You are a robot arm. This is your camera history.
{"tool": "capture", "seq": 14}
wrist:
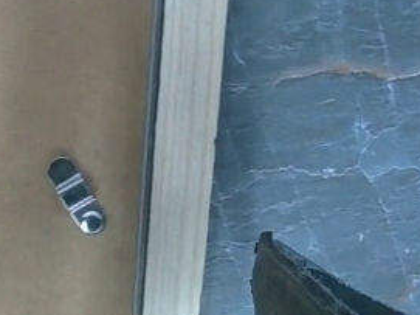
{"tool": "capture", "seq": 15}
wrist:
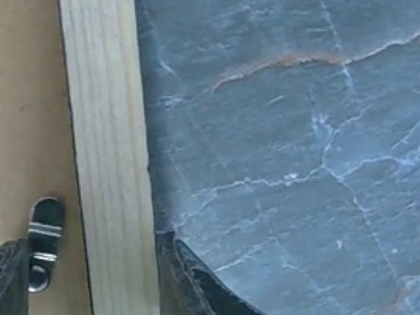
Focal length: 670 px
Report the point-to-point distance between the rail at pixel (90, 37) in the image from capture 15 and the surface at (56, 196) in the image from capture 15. Around 3.8 centimetres, point to point.
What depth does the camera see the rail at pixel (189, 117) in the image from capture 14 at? Looks like 17.9 centimetres.
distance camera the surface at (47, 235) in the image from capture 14 It's roughly 18.2 centimetres from the lens.
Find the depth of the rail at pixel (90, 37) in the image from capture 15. About 14.8 centimetres from the camera.
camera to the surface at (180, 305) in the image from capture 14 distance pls About 18.7 centimetres from the camera.
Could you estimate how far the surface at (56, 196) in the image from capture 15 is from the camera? Estimated at 15.5 centimetres.
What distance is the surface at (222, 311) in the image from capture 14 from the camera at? Close to 19.8 centimetres.
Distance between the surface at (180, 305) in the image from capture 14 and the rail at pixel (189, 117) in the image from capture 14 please About 5.2 centimetres apart.
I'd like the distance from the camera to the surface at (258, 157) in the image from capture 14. Around 19.2 centimetres.
